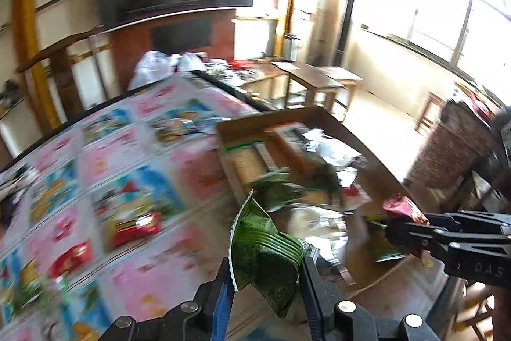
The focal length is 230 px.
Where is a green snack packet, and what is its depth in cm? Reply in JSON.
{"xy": [266, 258], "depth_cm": 10.4}
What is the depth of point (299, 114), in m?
0.381
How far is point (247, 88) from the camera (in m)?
1.614
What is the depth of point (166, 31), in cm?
115.8
